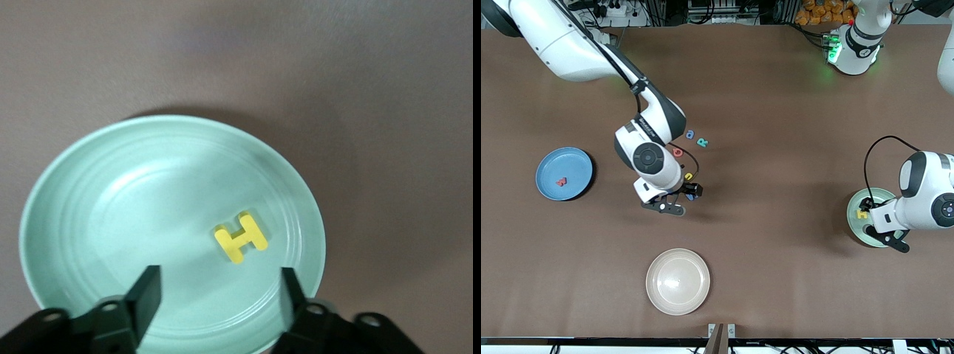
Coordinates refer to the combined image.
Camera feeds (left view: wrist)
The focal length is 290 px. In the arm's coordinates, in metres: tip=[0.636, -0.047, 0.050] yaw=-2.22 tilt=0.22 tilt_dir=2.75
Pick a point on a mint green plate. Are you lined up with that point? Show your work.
Mint green plate: at (96, 199)
Where the gripper would land: (220, 249)
Error right in the picture ≈ -0.085 m
Error up in the picture ≈ 0.039 m
Picture right, in the arm's axes = (cos(yaw), sin(yaw)) = (cos(-2.22), sin(-2.22)) = (-0.605, -0.797)
Picture up, in the arm's axes = (-sin(yaw), cos(yaw)) = (0.797, -0.605)
Move = error right · picture right + error up · picture up = -0.085 · (-0.605, -0.797) + 0.039 · (0.797, -0.605) = (0.083, 0.044) m
New position = tip + move = (0.636, -0.047) + (0.083, 0.044) = (0.719, -0.003) m
Length of the move = √(0.083² + 0.044²) = 0.094 m
Lined up (within 0.02 m)? 0.094 ≥ 0.02, so no
